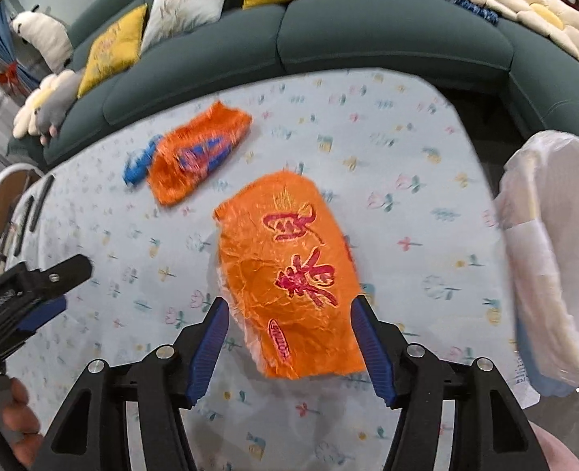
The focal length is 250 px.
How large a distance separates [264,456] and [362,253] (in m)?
0.164

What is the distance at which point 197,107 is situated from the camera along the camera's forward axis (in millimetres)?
303

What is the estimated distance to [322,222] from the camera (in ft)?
0.520

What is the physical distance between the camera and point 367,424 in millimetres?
122

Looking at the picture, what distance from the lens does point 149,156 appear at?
258 millimetres

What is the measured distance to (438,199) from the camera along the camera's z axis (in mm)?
171

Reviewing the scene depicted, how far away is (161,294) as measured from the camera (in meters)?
0.198

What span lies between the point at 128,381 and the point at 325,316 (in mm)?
101

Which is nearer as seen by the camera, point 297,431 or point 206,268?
point 297,431

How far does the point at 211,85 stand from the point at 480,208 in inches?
28.52

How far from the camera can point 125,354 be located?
7.14 inches

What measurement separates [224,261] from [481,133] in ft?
3.239

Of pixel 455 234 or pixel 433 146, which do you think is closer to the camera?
pixel 455 234

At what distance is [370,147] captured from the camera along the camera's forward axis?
205 millimetres

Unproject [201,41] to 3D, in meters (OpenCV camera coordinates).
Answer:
(-0.275, -0.611, 0.580)

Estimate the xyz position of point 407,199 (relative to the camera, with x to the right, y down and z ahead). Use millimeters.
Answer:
(90, -27, 177)

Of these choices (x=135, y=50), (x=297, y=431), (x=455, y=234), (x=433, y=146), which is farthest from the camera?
(x=135, y=50)

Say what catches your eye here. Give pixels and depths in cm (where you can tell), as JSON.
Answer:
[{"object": "white-lined bin", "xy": [560, 251]}, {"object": "desk", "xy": [410, 170], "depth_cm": 18.7}]
